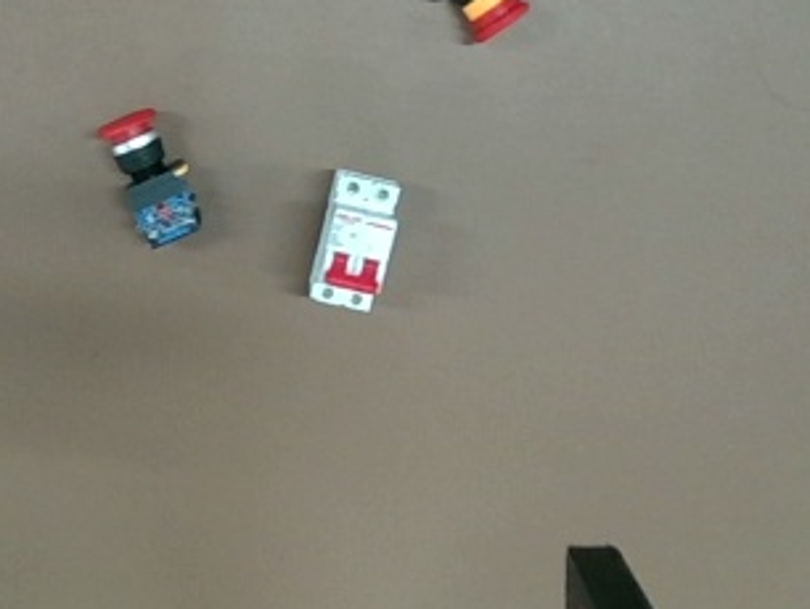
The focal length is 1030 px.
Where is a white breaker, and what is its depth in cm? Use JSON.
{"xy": [358, 236], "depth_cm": 57.4}
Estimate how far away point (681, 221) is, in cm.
64.6
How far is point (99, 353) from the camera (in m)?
0.644
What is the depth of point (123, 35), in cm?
61.5
